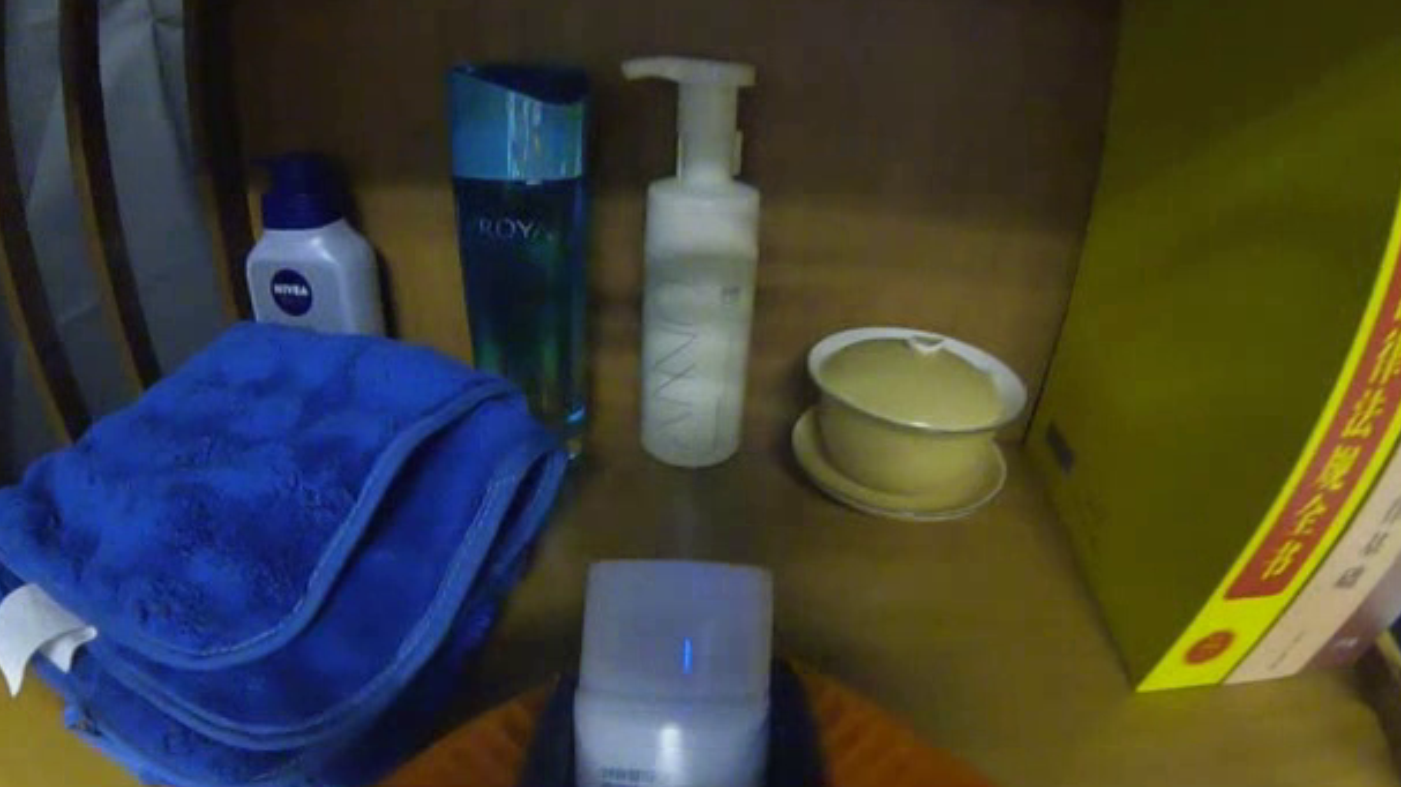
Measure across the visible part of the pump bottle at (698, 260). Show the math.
True span ≈ 4.3 cm
Edge pixels: (645, 263), (758, 258)
Apparent span = √((758 - 645)² + (263 - 258)²) = 113 px
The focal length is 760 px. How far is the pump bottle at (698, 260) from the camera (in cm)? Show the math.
Distance from the camera = focal length × true span / apparent span = 760 × 4.3 / 113 = 28.9 cm
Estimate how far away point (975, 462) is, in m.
0.27
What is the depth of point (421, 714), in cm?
17.6
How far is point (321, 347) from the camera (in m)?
0.24
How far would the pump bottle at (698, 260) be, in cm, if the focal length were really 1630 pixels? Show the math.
Distance from the camera = focal length × true span / apparent span = 1630 × 4.3 / 113 = 62.0 cm
